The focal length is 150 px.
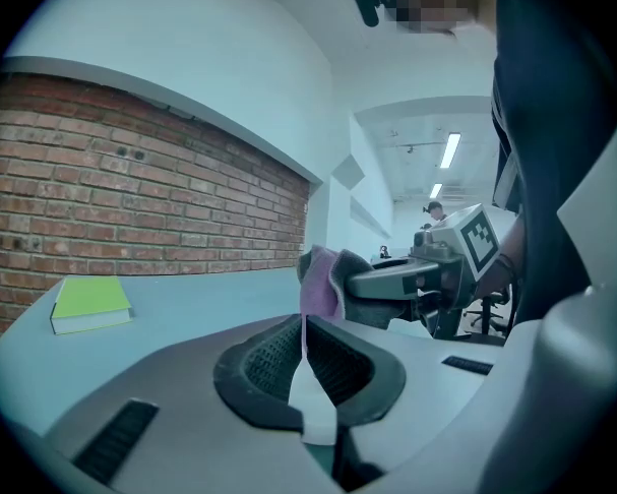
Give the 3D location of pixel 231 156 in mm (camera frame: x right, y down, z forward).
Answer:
(-387, -455, 642)

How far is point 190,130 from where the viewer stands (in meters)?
0.455

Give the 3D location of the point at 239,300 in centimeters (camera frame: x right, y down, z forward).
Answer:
(-21.1, 16.7, 43.5)

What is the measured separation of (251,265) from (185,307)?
1.690 feet

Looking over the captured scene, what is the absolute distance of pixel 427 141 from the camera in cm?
217.7

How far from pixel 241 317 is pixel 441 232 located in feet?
1.433

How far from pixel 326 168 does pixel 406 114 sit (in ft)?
3.134

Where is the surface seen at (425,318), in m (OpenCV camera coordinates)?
(0.142, 0.089, 0.153)

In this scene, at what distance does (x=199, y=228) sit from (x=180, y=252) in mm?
132

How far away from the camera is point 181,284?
1.405 ft

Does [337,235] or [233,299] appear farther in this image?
[337,235]

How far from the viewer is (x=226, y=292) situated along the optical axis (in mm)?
462

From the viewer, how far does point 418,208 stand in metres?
4.430

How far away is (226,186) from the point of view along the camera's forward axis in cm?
65.2

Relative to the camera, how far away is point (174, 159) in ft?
1.430

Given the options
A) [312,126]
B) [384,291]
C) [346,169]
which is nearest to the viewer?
[384,291]

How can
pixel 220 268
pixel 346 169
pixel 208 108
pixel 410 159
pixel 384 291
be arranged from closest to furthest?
1. pixel 384 291
2. pixel 208 108
3. pixel 220 268
4. pixel 346 169
5. pixel 410 159

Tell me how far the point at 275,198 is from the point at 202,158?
480 millimetres

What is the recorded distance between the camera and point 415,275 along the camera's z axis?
142 millimetres

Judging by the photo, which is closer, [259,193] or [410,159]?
[259,193]

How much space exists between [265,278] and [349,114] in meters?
1.421

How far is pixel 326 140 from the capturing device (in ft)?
3.627

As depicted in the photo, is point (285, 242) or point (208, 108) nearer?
point (208, 108)
